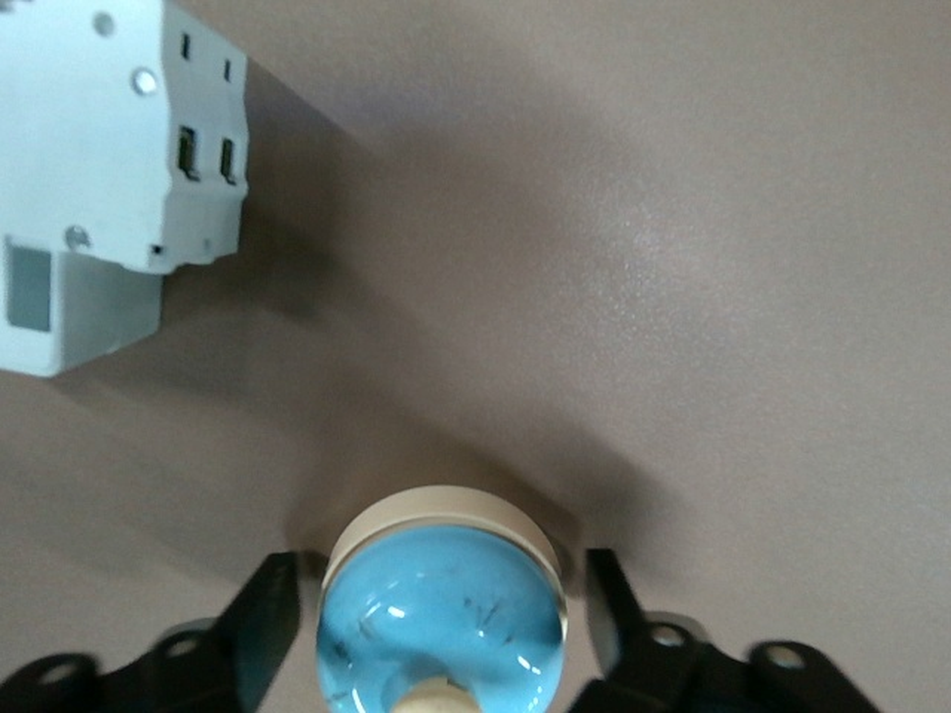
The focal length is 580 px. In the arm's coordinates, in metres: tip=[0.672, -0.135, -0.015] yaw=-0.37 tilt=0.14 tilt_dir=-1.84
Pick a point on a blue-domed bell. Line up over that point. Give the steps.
Blue-domed bell: at (445, 618)
Spot straight below the gripper: (441, 568)
Gap right in the image ≈ 0.003 m
Gap up in the image ≈ 0.016 m, ignoring height (the point only appears below the landing spot because of the viewpoint)
Image right, in the arm's axes = (cos(yaw), sin(yaw)) = (cos(-0.37), sin(-0.37)) = (0.932, -0.362)
Image up, in the arm's axes = (-sin(yaw), cos(yaw)) = (0.362, 0.932)
Move = gap right × image right + gap up × image up = 0.003 × (0.932, -0.362) + 0.016 × (0.362, 0.932) = (0.009, 0.014) m
Target = tip + move = (0.672, -0.135) + (0.009, 0.014) = (0.681, -0.121) m
Length of the move = √(0.009² + 0.014²) = 0.017 m
Lined up before the move (within 0.02 m)? 0.017 < 0.02, so yes
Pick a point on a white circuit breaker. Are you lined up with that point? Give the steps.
White circuit breaker: at (103, 180)
Spot straight below the gripper: (441, 568)
Gap right in the image ≈ -0.050 m
Gap up in the image ≈ 0.105 m
Image right, in the arm's axes = (cos(yaw), sin(yaw)) = (cos(-0.37), sin(-0.37)) = (0.932, -0.362)
Image up, in the arm's axes = (-sin(yaw), cos(yaw)) = (0.362, 0.932)
Move = gap right × image right + gap up × image up = -0.050 × (0.932, -0.362) + 0.105 × (0.362, 0.932) = (-0.009, 0.116) m
Target = tip + move = (0.672, -0.135) + (-0.009, 0.116) = (0.663, -0.019) m
Length of the move = √((-0.009)² + 0.116²) = 0.116 m
Lined up (within 0.02 m)? 0.116 ≥ 0.02, so no
